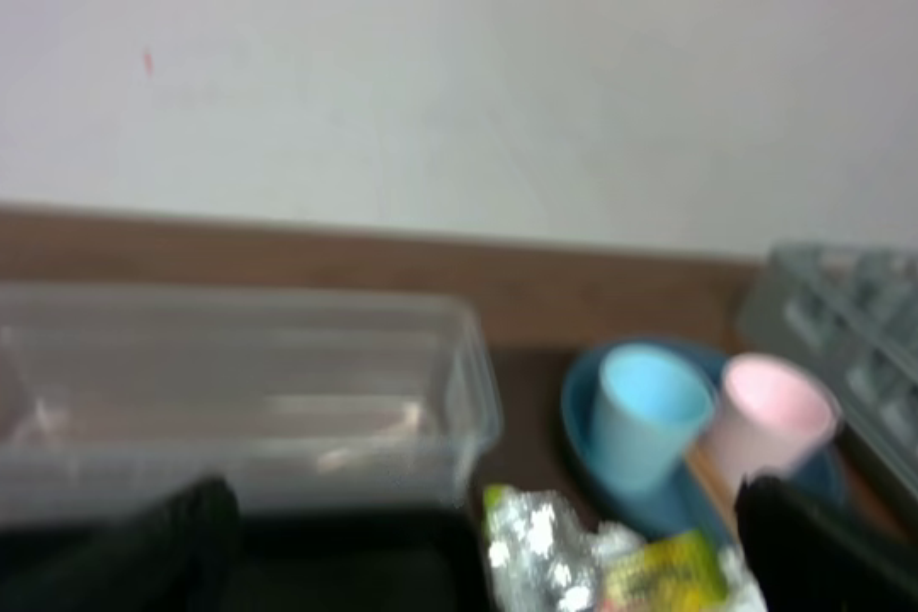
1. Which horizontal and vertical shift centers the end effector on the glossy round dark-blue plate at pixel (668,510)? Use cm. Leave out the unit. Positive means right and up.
13.2, -23.4
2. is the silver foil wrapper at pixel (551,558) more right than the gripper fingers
Yes.
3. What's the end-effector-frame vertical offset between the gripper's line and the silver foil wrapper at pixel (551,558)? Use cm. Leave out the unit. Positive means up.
-21.2
